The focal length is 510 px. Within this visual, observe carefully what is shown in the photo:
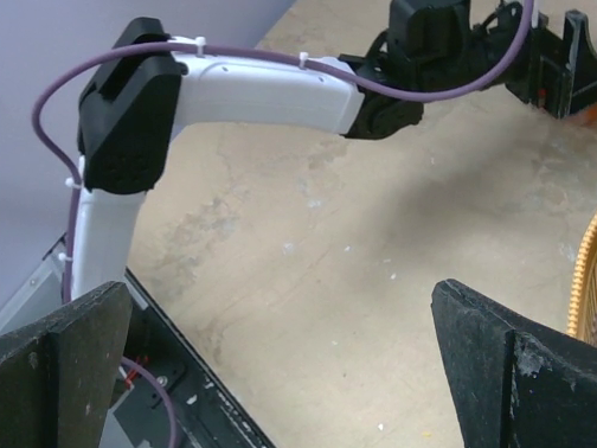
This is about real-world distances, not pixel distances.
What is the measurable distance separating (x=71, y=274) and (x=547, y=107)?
0.516 meters

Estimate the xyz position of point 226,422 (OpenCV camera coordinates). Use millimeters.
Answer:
(-85, 234, 595)

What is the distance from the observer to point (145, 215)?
0.827 meters

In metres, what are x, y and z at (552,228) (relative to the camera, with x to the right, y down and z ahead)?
(0.266, 0.004, 0.541)

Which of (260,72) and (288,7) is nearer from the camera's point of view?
(260,72)

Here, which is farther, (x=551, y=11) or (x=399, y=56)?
(x=551, y=11)

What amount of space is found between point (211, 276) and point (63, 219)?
0.335m

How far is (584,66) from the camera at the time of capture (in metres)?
0.489

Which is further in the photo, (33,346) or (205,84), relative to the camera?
(205,84)

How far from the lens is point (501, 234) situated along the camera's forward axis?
56.2cm

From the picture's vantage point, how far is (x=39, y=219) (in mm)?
838

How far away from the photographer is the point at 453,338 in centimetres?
13.3

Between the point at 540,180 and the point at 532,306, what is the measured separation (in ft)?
0.475

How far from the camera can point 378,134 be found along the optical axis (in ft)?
1.697

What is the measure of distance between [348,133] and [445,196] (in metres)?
0.173

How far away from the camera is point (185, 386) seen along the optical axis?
641 millimetres

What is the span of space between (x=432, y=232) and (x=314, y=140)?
0.235 m

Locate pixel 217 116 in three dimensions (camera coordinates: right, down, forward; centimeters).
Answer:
(-6.9, -9.0, 43.3)

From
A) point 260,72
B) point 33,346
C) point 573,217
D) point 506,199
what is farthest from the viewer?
point 506,199

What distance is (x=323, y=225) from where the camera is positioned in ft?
2.187

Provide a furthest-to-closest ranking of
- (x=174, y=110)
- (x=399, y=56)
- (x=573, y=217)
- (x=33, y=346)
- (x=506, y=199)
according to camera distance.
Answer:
(x=506, y=199), (x=573, y=217), (x=399, y=56), (x=174, y=110), (x=33, y=346)

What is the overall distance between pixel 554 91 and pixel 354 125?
7.85 inches

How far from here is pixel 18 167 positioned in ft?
2.543
